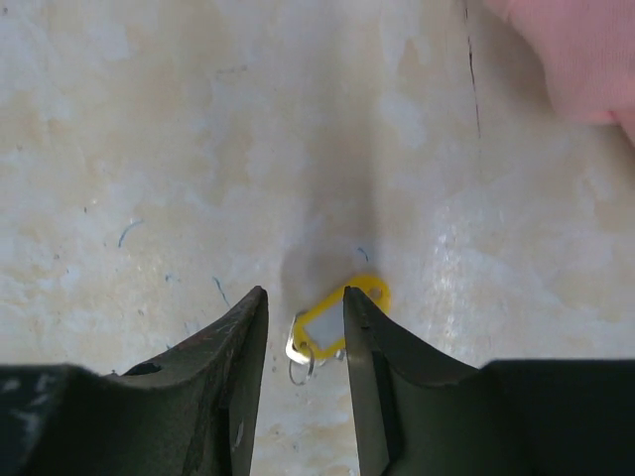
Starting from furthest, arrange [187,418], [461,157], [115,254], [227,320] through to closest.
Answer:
[115,254] > [461,157] > [227,320] > [187,418]

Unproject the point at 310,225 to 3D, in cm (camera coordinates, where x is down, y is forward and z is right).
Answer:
(-0.7, 16.8, -0.3)

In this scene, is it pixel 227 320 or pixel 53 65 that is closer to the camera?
pixel 227 320

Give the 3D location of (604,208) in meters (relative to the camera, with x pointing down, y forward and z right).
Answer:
(-0.013, 0.153, 0.115)

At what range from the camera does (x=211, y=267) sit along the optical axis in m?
0.176

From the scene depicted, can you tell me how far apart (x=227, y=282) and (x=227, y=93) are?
82 mm

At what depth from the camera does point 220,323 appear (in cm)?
10.1

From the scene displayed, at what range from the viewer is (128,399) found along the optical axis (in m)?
0.036

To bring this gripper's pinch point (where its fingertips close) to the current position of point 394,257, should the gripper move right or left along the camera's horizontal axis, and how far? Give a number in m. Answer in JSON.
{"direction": "right", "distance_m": 0.037}

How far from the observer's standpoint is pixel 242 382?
0.079 meters

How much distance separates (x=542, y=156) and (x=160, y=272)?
0.561ft

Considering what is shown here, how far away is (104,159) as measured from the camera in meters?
0.173

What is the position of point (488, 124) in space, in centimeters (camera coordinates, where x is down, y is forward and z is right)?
(-4.6, 15.3, 6.8)

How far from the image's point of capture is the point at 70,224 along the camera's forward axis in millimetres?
181

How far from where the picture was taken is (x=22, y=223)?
183mm

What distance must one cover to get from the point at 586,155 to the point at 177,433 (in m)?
0.170

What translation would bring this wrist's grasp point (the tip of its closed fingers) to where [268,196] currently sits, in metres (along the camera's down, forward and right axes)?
(-0.039, 0.019, -0.017)

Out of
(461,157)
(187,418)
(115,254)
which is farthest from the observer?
(115,254)

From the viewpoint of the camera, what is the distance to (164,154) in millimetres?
170

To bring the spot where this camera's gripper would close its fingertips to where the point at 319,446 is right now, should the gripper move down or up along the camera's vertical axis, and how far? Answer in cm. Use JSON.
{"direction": "down", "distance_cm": 7.9}

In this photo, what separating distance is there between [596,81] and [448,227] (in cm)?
6.9

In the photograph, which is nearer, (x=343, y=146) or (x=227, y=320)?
(x=227, y=320)

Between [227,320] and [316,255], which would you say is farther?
[316,255]

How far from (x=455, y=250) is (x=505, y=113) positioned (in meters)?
0.057

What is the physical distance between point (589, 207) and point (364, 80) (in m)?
0.104

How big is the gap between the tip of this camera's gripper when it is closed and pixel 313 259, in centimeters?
2.5

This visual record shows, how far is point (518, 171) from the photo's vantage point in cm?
15.5
